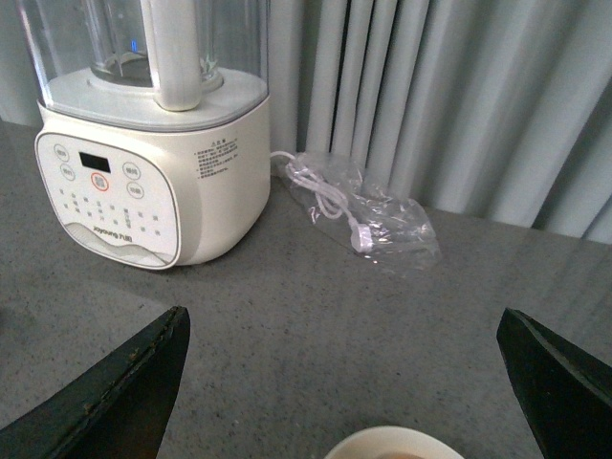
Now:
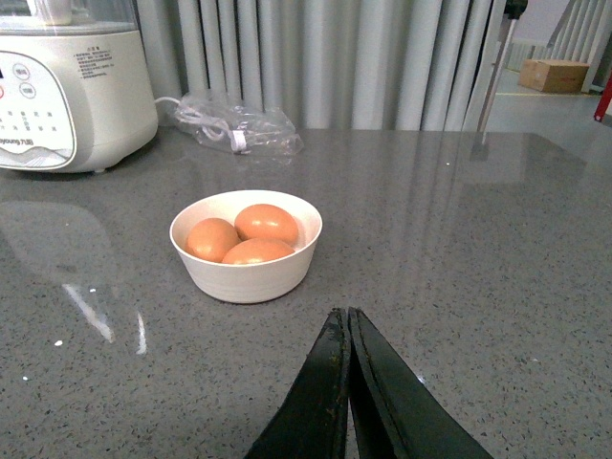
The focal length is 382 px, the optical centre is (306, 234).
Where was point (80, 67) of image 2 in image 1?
[200, 166]
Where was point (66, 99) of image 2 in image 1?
[177, 205]
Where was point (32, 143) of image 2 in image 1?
[131, 241]
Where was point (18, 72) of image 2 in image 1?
[128, 170]
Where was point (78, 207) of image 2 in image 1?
hidden
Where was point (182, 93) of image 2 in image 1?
[297, 144]
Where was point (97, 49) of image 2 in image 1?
[222, 142]
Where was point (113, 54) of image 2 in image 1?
[239, 141]
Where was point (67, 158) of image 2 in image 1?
[167, 262]
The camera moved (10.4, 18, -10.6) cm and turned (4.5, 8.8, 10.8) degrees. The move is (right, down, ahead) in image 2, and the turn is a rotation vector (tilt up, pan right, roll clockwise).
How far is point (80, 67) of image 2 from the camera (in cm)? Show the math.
Match in image 1: (200, 166)
Lens distortion: small
Without the rotation = (200, 166) rotated by (-4.5, -8.8, -10.8) degrees = (126, 221)
Parallax in y = 221 - 67 = 154 px
Pixels from centre = 221 - 234 = -13 px
Depth = (focal length · move down - pixels from centre · move ahead) / parallax = (382 · 18 - (-13) · (-10.6)) / 154 = (6876 - 137.8) / 154 = 6738.2 / 154 = 43.8 cm
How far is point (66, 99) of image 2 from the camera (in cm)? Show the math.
Match in image 1: (177, 205)
Lens distortion: small
Without the rotation = (177, 205) rotated by (-4.5, -8.8, -10.8) degrees = (107, 266)
Parallax in y = 266 - 99 = 167 px
Pixels from centre = 266 - 234 = 32 px
Depth = (focal length · move down - pixels from centre · move ahead) / parallax = (382 · 18 - 32 · (-10.6)) / 167 = (6876 - (-339.2)) / 167 = 7215.2 / 167 = 43.2 cm
